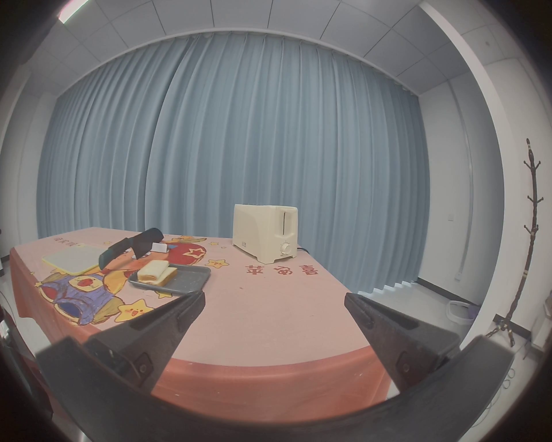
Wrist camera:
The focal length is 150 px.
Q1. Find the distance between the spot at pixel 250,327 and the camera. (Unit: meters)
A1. 0.177 meters

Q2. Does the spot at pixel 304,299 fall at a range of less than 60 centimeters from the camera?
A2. yes

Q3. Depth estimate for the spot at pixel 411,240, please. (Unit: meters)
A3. 1.471 meters

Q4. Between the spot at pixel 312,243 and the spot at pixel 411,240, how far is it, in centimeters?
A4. 141.1 centimeters

